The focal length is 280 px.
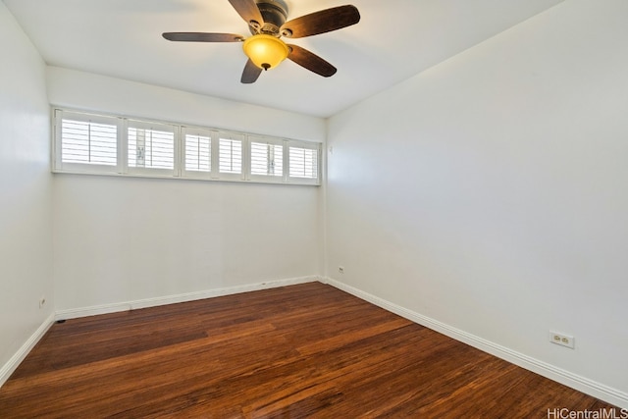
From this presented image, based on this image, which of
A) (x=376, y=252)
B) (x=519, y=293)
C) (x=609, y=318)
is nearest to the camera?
(x=609, y=318)

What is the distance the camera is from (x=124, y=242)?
3.28m

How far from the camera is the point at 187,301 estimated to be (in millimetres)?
3609

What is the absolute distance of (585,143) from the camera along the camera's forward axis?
188cm

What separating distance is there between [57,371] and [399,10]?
12.2 feet

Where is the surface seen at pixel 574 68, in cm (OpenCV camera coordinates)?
(182, -99, 192)

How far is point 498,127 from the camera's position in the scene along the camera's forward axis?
7.66 feet

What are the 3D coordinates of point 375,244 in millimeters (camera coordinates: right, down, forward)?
(798, 460, 3582)

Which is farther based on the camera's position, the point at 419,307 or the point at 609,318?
the point at 419,307

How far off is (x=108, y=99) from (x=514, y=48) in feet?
13.2

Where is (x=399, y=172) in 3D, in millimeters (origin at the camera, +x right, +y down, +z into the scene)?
(1012, -439, 3242)

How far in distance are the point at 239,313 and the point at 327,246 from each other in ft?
5.91

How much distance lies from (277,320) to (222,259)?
1.30m

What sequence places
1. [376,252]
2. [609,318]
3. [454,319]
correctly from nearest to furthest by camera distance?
1. [609,318]
2. [454,319]
3. [376,252]

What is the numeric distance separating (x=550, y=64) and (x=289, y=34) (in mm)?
1923

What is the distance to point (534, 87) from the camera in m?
2.12

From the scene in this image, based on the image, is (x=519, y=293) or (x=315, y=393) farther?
(x=519, y=293)

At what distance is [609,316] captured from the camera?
1786mm

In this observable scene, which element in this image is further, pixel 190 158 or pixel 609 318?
pixel 190 158

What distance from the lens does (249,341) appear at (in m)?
2.57

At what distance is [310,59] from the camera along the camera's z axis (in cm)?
215

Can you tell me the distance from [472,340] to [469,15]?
8.92 feet

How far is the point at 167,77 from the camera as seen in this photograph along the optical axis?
3.09 m
